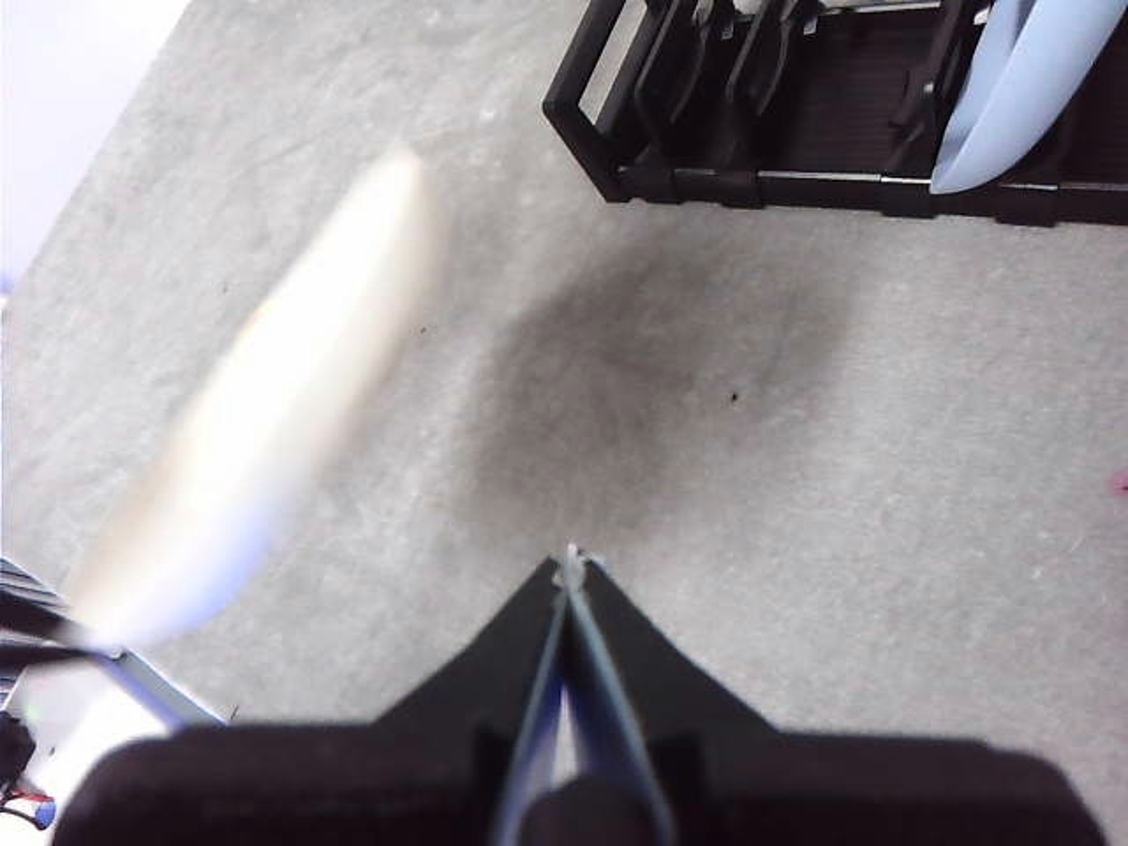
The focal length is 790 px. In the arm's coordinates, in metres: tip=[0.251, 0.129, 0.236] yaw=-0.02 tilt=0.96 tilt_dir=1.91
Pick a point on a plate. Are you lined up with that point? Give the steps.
Plate: pixel (267, 443)
Spot straight below the gripper: (827, 742)
Offset right in the image ≈ -0.159 m
Offset up in the image ≈ 0.091 m
Image right, in the arm's axes = (cos(yaw), sin(yaw)) = (cos(-0.02), sin(-0.02)) = (1.000, -0.020)
Image up, in the arm's axes = (-sin(yaw), cos(yaw)) = (0.020, 1.000)
Move = offset right · image right + offset up · image up = -0.159 · (1.000, -0.020) + 0.091 · (0.020, 1.000) = (-0.157, 0.094) m
Goal = tip + move = (0.251, 0.129) + (-0.157, 0.094) = (0.094, 0.223) m
Distance to move = √((-0.157)² + 0.094²) = 0.183 m
Lined up (within 0.02 m)? 0.183 ≥ 0.02, so no
